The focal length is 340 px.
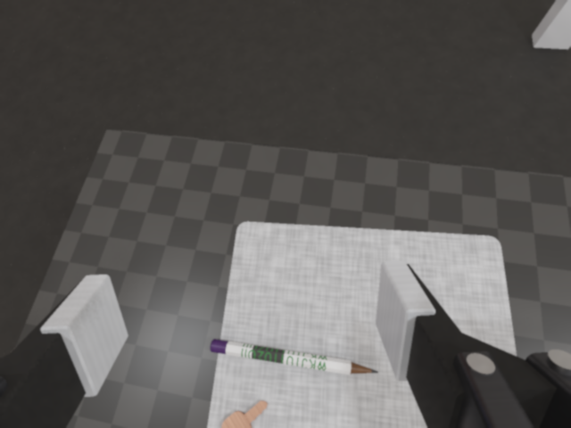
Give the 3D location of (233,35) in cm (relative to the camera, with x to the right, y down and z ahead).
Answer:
(-24.4, -83.7, 157.5)

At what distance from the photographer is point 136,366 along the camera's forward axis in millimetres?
296

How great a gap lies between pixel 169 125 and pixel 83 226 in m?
1.168

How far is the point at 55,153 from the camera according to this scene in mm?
1410

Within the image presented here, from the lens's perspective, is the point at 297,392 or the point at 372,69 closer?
the point at 297,392

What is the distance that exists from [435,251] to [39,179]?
5.135 ft

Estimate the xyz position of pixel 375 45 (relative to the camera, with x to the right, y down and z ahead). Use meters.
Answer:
(0.395, -0.741, 1.482)

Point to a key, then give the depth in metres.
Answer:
[244, 418], 0.271 metres

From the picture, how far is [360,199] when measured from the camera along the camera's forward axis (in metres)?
0.336

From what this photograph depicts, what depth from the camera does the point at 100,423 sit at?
28.2 cm

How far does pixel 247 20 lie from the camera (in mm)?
1604

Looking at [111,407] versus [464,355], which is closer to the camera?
[464,355]

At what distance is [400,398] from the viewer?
0.271 meters

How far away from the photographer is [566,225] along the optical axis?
1.018 feet

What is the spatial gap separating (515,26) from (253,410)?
6.044 ft

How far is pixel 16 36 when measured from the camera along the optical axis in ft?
5.562

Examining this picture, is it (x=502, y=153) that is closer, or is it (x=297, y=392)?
(x=297, y=392)

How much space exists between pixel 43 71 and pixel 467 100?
74.82 inches

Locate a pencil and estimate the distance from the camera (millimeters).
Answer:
(288,358), 279 millimeters
